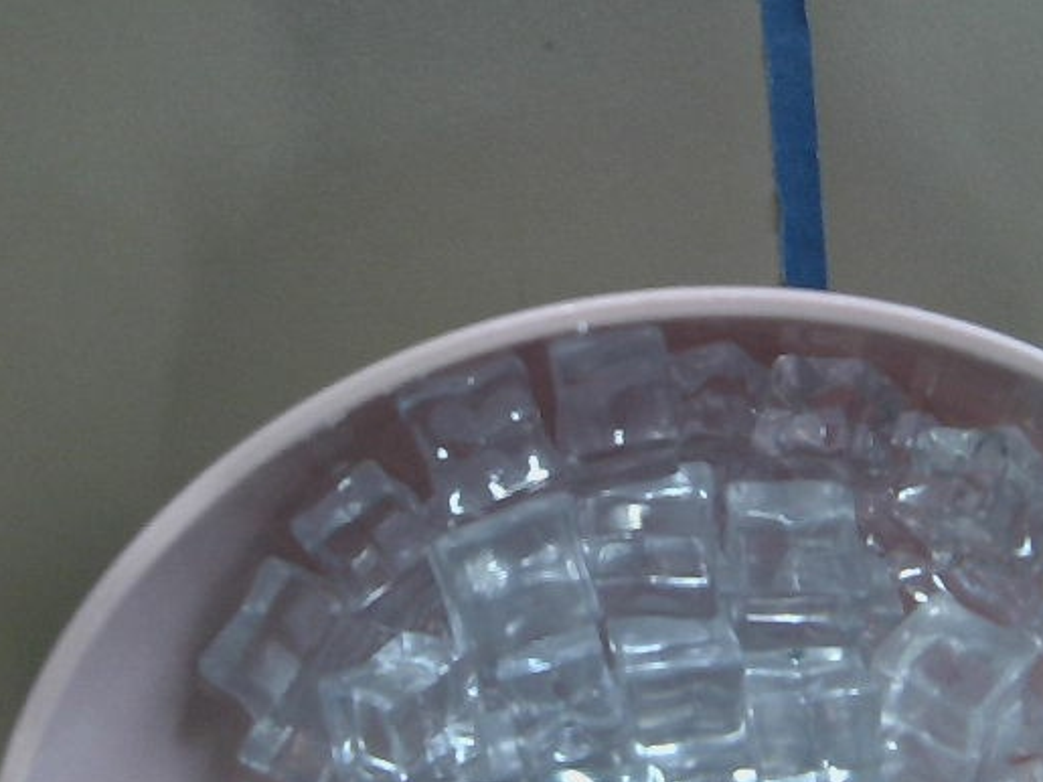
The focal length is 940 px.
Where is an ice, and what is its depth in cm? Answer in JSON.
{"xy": [474, 422], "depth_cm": 15.6}
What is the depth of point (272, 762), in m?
0.180
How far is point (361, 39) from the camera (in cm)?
20.2
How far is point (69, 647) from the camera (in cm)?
11.9
